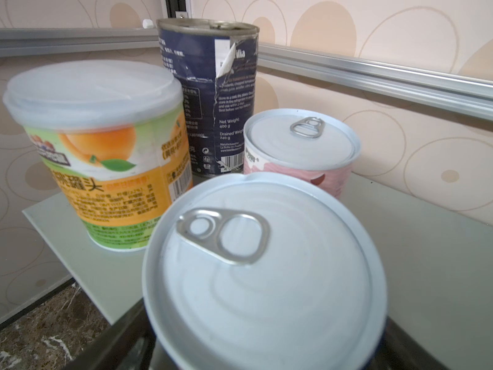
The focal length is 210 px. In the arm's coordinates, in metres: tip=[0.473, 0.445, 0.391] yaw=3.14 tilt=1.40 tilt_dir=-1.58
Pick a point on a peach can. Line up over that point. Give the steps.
Peach can: at (98, 113)
Where the gripper would land: (251, 300)
Error right in the picture ≈ -0.064 m
Error up in the picture ≈ 0.037 m
Picture right, in the arm's axes = (cos(yaw), sin(yaw)) = (cos(3.14), sin(3.14)) = (-1.000, 0.002)
Picture up, in the arm's axes = (-sin(yaw), cos(yaw)) = (-0.002, -1.000)
Move = error right × picture right + error up × picture up = -0.064 × (-1.000, 0.002) + 0.037 × (-0.002, -1.000) = (0.064, -0.037) m
Goal = tip + move = (0.473, 0.445) + (0.064, -0.037) = (0.537, 0.408) m
Length of the move = √(0.064² + (-0.037)²) = 0.074 m
Lined up to begin with (within 0.02 m)? 0.074 ≥ 0.02, so no
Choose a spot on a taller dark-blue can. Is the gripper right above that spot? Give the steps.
Taller dark-blue can: at (209, 50)
Where the gripper would land: (251, 300)
Error right in the picture ≈ -0.030 m
Error up in the picture ≈ 0.106 m
Picture right, in the arm's axes = (cos(yaw), sin(yaw)) = (cos(3.14), sin(3.14)) = (-1.000, 0.002)
Picture up, in the arm's axes = (-sin(yaw), cos(yaw)) = (-0.002, -1.000)
Move = error right × picture right + error up × picture up = -0.030 × (-1.000, 0.002) + 0.106 × (-0.002, -1.000) = (0.030, -0.106) m
Goal = tip + move = (0.473, 0.445) + (0.030, -0.106) = (0.503, 0.339) m
Length of the move = √(0.030² + (-0.106)²) = 0.110 m
Lined up (within 0.02 m)? 0.110 ≥ 0.02, so no
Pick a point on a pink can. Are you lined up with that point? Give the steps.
Pink can: at (299, 143)
Where the gripper would land: (251, 300)
Error right in the picture ≈ 0.029 m
Error up in the picture ≈ 0.072 m
Picture right, in the arm's axes = (cos(yaw), sin(yaw)) = (cos(3.14), sin(3.14)) = (-1.000, 0.002)
Picture up, in the arm's axes = (-sin(yaw), cos(yaw)) = (-0.002, -1.000)
Move = error right × picture right + error up × picture up = 0.029 × (-1.000, 0.002) + 0.072 × (-0.002, -1.000) = (-0.029, -0.072) m
Goal = tip + move = (0.473, 0.445) + (-0.029, -0.072) = (0.444, 0.373) m
Length of the move = √((-0.029)² + (-0.072)²) = 0.078 m
Lined up (within 0.02 m)? 0.078 ≥ 0.02, so no
